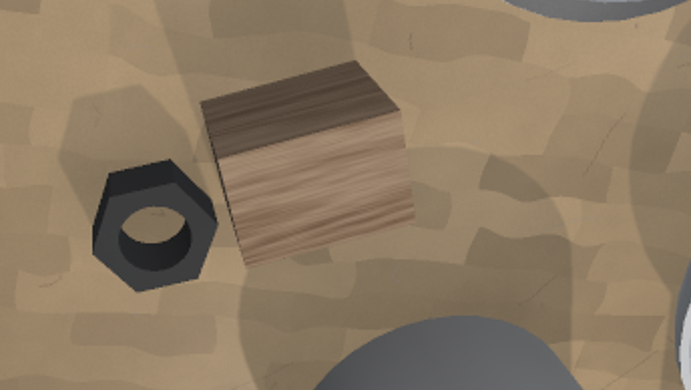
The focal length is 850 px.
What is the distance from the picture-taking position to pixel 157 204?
0.234 m

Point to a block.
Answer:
(310, 161)

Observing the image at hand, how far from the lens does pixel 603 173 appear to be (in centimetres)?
28.8

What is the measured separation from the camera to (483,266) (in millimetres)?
293

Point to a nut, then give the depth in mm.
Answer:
[153,256], 250 mm

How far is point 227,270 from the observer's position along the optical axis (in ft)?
0.881
